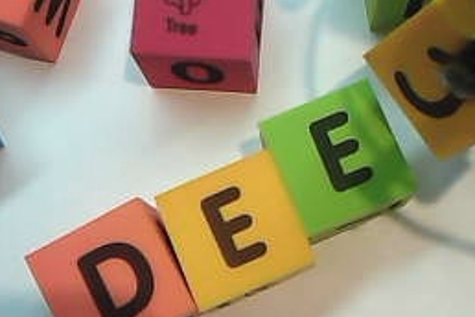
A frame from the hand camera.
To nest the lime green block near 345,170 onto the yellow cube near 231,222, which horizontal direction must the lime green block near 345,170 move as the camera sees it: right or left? left
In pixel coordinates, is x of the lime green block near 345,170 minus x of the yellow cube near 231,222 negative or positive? positive
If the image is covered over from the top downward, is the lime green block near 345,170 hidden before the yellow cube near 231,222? yes
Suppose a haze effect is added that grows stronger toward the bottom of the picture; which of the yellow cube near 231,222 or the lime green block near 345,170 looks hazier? the yellow cube
